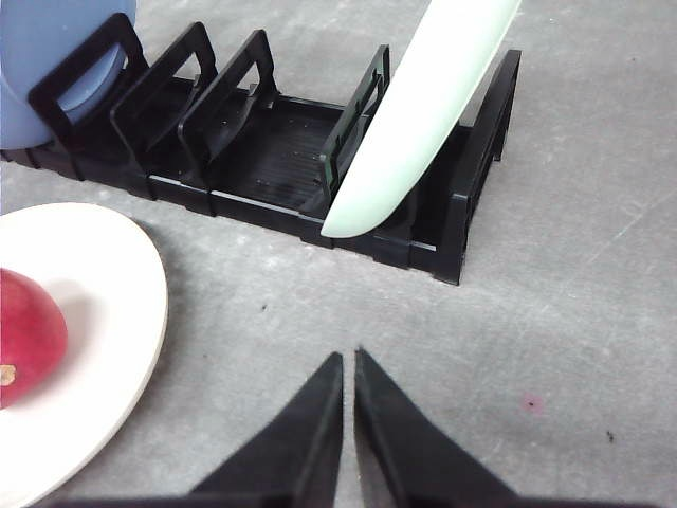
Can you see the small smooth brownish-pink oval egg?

no

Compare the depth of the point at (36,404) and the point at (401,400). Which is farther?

the point at (36,404)

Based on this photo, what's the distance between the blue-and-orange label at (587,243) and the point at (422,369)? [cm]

This photo doesn't show any blue-and-orange label.

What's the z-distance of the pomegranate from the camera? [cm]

24.7 cm

